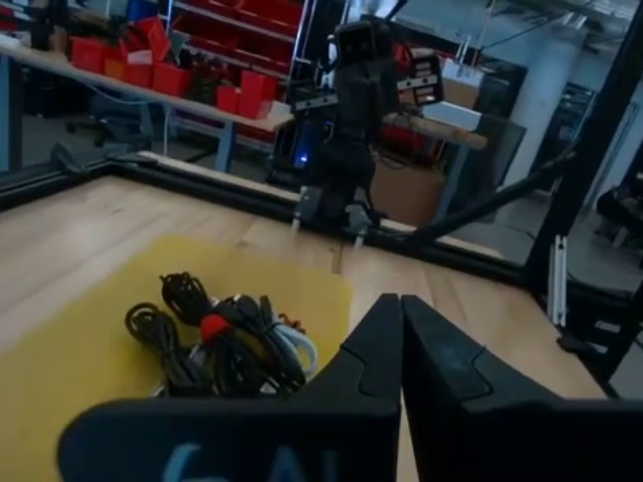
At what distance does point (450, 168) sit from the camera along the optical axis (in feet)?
7.61

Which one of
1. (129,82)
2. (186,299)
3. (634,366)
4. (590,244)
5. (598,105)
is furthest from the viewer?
(590,244)

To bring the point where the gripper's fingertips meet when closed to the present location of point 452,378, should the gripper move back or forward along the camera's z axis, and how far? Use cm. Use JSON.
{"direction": "back", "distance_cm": 4.3}

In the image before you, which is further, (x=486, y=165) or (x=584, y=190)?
(x=486, y=165)

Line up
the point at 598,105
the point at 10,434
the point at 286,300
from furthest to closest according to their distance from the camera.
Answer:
the point at 598,105 > the point at 286,300 > the point at 10,434

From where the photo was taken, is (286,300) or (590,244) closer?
(286,300)

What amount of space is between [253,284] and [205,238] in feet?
0.42

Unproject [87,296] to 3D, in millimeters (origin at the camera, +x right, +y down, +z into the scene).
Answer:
(-214, 51, 420)

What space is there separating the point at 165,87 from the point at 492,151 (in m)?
2.13

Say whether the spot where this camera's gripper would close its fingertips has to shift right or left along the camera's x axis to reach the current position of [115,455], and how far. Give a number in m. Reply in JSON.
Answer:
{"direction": "left", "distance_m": 0.038}

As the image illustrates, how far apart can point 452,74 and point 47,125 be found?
11.265 feet

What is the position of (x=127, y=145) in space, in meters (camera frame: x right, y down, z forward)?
(-1.374, -0.685, 3.249)

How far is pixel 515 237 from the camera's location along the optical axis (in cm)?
426.0

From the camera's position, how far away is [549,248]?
27.32 inches

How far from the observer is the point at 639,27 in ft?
1.90

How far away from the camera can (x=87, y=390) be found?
31.9 cm

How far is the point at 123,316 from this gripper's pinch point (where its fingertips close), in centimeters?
35.9

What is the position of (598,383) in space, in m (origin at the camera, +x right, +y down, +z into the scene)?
(0.335, 0.173, 0.490)

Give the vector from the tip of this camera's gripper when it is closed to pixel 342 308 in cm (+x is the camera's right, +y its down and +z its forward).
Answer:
(0.4, 6.0, 40.4)

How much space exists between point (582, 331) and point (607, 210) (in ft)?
0.83

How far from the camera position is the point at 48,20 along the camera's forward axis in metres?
2.38

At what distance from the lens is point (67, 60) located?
229.9 centimetres

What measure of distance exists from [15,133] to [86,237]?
2.72m

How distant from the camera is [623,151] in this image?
4.99 m

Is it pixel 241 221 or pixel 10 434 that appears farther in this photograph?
pixel 241 221

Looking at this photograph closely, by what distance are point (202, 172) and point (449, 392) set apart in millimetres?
860

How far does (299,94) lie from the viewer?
20.84 inches
